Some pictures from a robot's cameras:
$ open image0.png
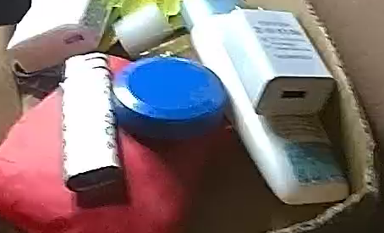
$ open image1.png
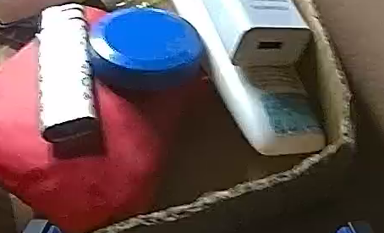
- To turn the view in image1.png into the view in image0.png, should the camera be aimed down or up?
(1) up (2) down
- 1
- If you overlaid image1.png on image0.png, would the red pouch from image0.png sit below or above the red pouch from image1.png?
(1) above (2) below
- 2
